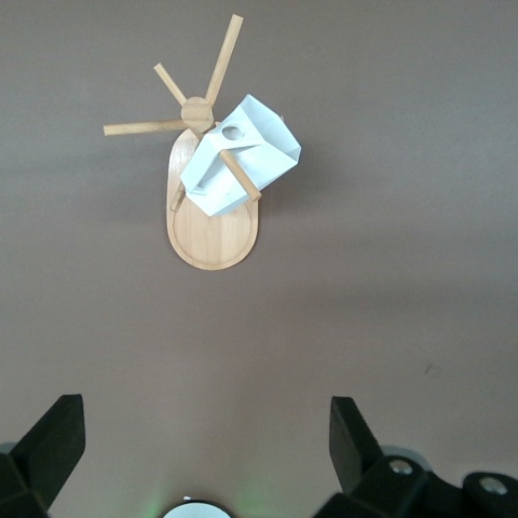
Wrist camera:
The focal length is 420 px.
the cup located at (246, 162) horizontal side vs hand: right
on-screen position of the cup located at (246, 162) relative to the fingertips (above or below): above
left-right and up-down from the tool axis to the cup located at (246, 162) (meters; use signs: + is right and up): [0.02, 0.14]
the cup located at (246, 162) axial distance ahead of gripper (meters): 0.23
